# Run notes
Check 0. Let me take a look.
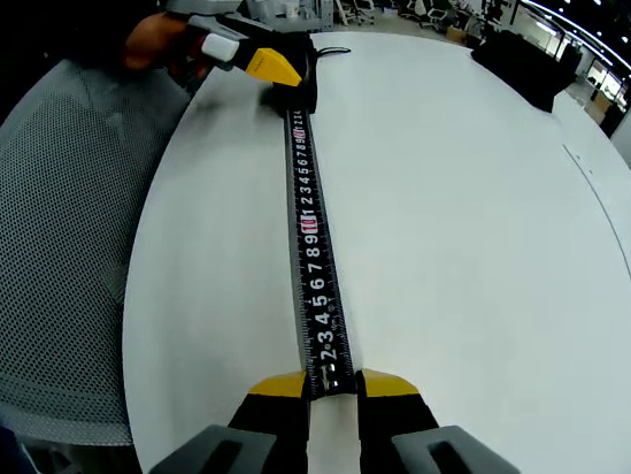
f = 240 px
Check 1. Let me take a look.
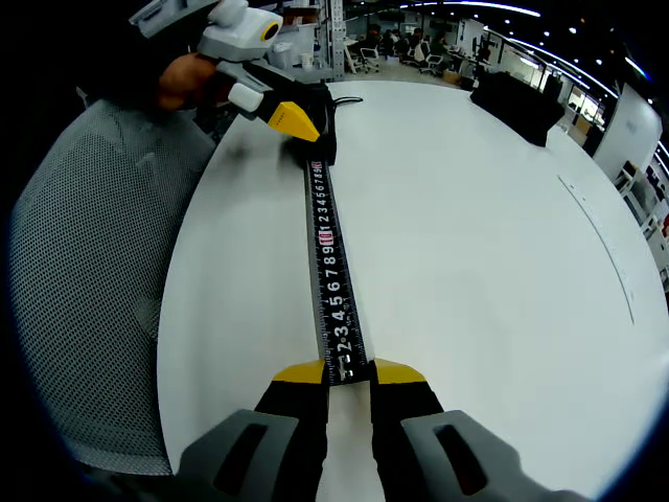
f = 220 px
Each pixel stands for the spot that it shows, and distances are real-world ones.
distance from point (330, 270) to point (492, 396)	15 centimetres
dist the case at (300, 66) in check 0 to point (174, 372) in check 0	27 centimetres
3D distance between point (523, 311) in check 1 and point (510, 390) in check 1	7 centimetres
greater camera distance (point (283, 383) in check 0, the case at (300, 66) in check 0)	the case at (300, 66) in check 0
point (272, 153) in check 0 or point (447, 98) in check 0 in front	point (272, 153) in check 0
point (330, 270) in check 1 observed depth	15 centimetres
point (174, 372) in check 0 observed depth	12 centimetres
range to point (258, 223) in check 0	17 centimetres
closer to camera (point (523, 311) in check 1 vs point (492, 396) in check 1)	point (492, 396) in check 1
